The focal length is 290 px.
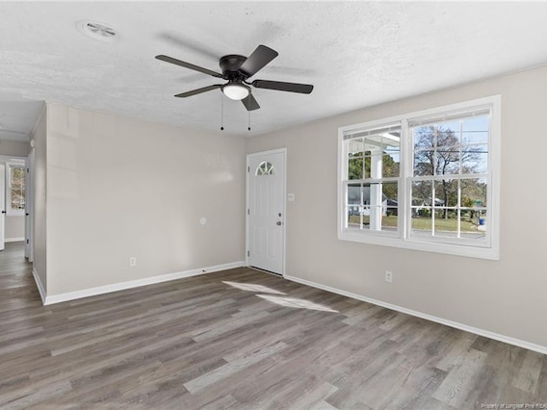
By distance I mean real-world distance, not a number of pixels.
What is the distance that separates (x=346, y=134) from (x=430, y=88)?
1244mm

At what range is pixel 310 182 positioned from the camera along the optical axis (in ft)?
15.2

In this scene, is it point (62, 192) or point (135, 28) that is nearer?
point (135, 28)

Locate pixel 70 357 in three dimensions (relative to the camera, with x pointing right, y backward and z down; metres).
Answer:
(-1.72, -2.50, 1.29)

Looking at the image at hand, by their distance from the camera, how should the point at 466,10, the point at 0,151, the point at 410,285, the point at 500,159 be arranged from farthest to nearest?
1. the point at 0,151
2. the point at 410,285
3. the point at 500,159
4. the point at 466,10

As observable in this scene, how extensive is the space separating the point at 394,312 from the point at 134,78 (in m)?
3.88

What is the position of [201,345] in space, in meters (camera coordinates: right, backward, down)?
(-0.66, -2.71, 1.30)

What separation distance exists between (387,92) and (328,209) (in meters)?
1.78

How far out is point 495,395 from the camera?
2.04 meters

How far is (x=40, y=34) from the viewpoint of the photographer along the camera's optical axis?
2173 mm

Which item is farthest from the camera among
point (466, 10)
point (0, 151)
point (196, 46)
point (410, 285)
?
point (0, 151)

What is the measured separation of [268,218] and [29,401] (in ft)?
12.8

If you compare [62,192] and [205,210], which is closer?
[62,192]

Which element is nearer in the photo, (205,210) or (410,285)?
(410,285)

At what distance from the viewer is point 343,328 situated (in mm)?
3070

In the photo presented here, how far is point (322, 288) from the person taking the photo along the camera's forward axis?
14.5ft

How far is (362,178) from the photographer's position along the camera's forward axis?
4.03 m

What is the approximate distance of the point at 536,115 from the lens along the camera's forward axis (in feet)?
8.61

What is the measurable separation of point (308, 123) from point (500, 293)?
10.7ft

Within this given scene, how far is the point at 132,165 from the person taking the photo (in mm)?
4465

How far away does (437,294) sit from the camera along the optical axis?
3.22 m

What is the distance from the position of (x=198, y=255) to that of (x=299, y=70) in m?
3.66

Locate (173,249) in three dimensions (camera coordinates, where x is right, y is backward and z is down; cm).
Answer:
(-167, -493, 75)
